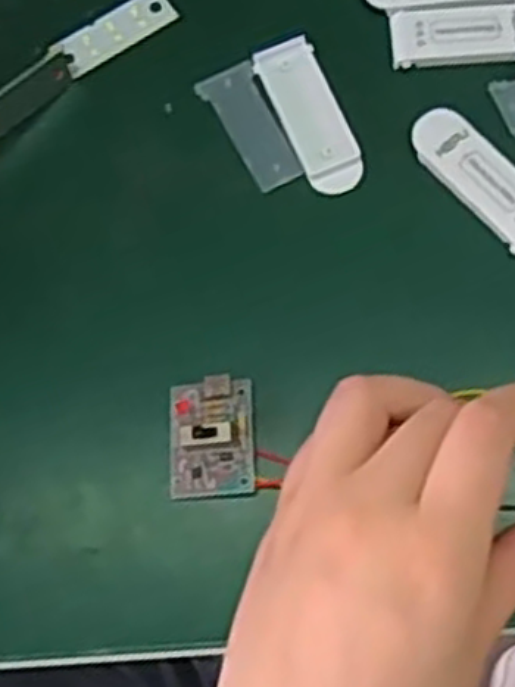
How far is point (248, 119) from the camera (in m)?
0.345
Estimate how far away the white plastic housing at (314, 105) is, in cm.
34.7
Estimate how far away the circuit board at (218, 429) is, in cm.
30.7
